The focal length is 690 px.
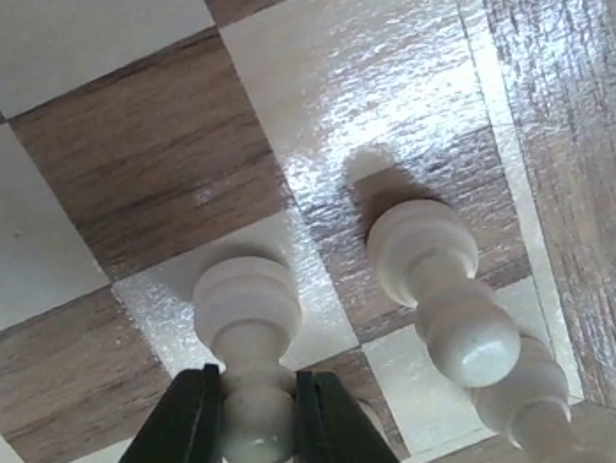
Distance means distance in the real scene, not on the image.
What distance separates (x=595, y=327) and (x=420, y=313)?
0.160 feet

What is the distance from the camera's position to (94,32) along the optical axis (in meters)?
0.084

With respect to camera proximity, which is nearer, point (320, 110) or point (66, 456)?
point (320, 110)

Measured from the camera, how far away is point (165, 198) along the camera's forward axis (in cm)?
9.8

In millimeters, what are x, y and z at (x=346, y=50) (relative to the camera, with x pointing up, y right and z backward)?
(24, 5, -92)

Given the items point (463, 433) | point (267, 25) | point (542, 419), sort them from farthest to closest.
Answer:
point (463, 433) > point (542, 419) > point (267, 25)

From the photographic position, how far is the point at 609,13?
0.316 ft

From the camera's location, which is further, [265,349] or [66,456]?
[66,456]

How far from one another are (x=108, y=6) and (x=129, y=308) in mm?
47

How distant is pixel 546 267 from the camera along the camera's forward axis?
11.8cm

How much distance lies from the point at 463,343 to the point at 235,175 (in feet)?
0.124

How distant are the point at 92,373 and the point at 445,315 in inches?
2.28

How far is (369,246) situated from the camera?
107mm

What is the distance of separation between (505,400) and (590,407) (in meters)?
0.028

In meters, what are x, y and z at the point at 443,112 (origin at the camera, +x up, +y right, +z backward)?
(0.017, 0.019, -0.100)

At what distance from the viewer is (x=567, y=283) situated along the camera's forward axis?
12.0 cm

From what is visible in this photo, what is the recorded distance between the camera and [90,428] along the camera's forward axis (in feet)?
0.387

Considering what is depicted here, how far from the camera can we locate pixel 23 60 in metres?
0.084

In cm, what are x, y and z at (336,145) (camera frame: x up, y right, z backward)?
(1.2, 0.4, -9.9)

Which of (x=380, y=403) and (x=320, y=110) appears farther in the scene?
(x=380, y=403)

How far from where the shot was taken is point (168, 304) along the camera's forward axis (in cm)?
10.8

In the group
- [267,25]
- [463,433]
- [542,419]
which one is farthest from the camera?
[463,433]

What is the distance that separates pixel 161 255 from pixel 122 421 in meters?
0.034
